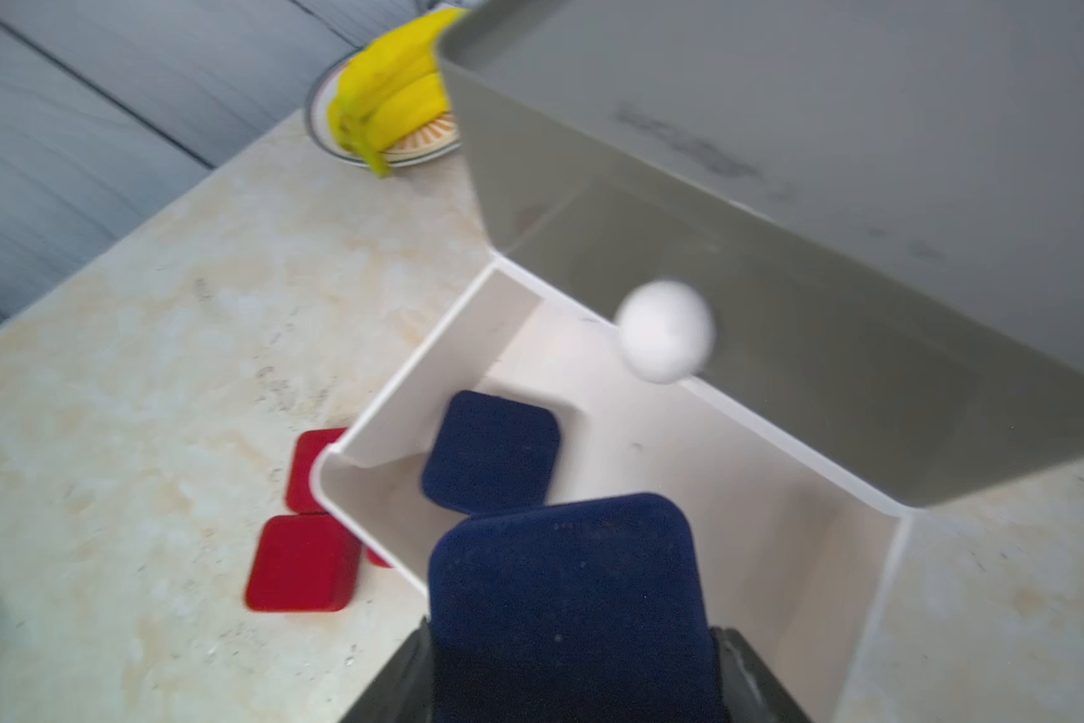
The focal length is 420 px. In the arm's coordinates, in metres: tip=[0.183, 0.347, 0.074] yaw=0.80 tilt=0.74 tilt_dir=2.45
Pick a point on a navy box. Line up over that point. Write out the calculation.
Navy box: pixel (567, 583)
Spot straight below the gripper: (578, 637)
Gap right in the image ≈ -0.002 m
Gap up in the image ≈ 0.011 m
Image right, in the arm's axes = (cos(yaw), sin(yaw)) = (cos(0.80), sin(0.80)) = (0.697, 0.717)
Image up, in the arm's axes = (-sin(yaw), cos(yaw)) = (-0.717, 0.697)
Move = gap right * image right + gap up * image up = -0.002 * (0.697, 0.717) + 0.011 * (-0.717, 0.697) = (-0.009, 0.006) m
Target = tip + move = (0.183, 0.347) + (-0.009, 0.006) = (0.174, 0.353) m
Distance to move = sqrt((-0.009)^2 + 0.006^2) = 0.011 m
Lined up to begin with (within 0.02 m)? 0.011 < 0.02, so yes
